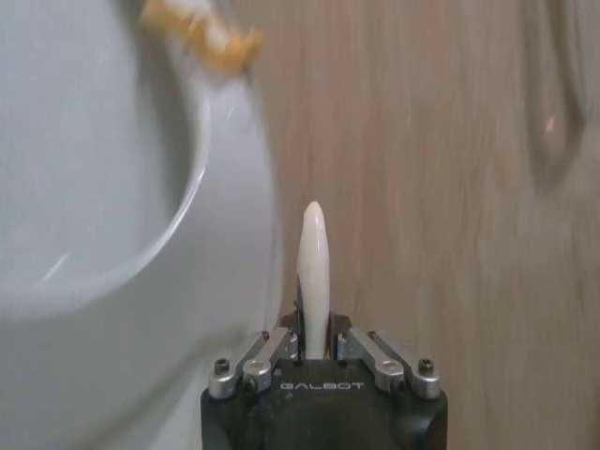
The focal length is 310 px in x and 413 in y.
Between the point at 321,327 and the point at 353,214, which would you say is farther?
the point at 353,214

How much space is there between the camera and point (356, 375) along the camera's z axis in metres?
0.129

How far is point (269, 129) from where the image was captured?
0.613 m

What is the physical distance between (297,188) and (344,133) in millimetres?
115

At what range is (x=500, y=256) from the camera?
41.1 cm

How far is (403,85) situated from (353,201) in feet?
0.524

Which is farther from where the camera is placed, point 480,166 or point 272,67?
point 272,67

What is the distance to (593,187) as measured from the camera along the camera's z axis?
36.7 cm

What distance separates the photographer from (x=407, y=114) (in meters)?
0.482

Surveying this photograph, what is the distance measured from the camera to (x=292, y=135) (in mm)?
585

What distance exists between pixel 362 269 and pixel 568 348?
27.3cm

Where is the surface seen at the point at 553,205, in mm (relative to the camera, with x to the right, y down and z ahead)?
(325, -23, 385)

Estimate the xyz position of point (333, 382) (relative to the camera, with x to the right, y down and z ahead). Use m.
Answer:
(0.013, 0.048, 0.126)

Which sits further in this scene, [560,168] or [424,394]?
[560,168]

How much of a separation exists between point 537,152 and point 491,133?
5.8 cm

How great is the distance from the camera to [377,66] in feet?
1.676

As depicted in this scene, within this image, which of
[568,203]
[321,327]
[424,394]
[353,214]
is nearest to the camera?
[424,394]

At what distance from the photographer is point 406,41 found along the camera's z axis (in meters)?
0.489

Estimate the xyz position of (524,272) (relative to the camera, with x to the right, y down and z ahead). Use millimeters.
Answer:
(295, 43, 396)

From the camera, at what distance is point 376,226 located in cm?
49.7

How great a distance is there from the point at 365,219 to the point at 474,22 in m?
0.271

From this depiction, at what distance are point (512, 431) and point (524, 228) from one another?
202mm

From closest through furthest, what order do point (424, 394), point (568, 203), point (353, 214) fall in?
1. point (424, 394)
2. point (568, 203)
3. point (353, 214)
